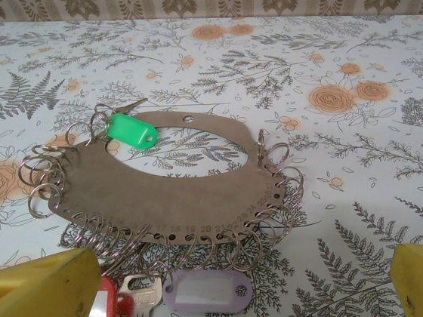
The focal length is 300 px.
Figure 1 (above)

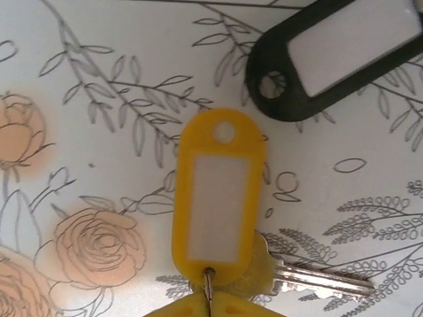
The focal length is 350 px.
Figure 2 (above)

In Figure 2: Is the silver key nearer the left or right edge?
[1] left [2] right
[2]
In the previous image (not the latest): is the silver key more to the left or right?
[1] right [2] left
[2]
